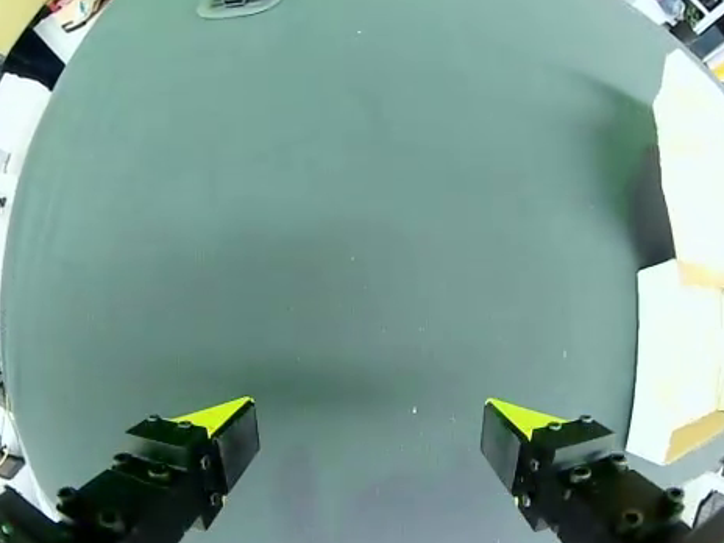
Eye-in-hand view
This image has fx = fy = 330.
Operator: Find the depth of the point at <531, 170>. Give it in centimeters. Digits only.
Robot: 19
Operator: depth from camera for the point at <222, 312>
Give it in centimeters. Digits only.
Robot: 17
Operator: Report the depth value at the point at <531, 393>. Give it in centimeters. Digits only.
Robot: 17
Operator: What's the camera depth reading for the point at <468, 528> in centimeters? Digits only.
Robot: 16
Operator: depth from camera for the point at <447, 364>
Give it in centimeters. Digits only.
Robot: 17
